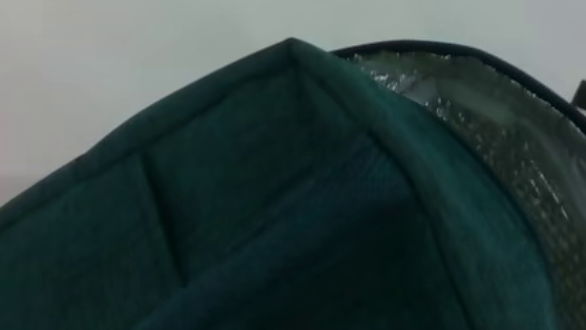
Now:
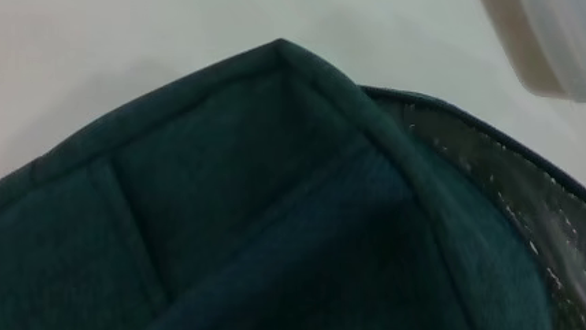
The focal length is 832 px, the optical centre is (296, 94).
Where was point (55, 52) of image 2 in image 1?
[186, 23]
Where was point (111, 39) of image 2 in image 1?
[235, 20]
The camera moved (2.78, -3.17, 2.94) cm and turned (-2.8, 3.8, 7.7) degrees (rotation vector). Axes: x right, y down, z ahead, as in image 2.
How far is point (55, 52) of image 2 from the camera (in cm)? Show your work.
Match in image 1: (186, 23)
Lens distortion: small
Corrected for the turn = (186, 23) rotated by (2.8, -3.8, -7.7) degrees = (117, 0)
Shift in x = 117 − 55 = 62 px
Pixels from centre = 117 − 296 = -179 px
Depth = (focal length × move right − pixels from centre × move ahead) / shift = (832 × 2.78 − (-179) × 2.94) / 62 = (2312.96 − (-526.26)) / 62 = 2839.22 / 62 = 45.8 cm
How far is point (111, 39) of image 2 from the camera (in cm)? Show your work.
Match in image 1: (235, 20)
Lens distortion: small
Corrected for the turn = (235, 20) rotated by (2.8, -3.8, -7.7) degrees = (167, -9)
Shift in x = 167 − 111 = 56 px
Pixels from centre = 167 − 296 = -129 px
Depth = (focal length × move right − pixels from centre × move ahead) / shift = (832 × 2.78 − (-129) × 2.94) / 56 = (2312.96 − (-379.26)) / 56 = 2692.22 / 56 = 48.1 cm
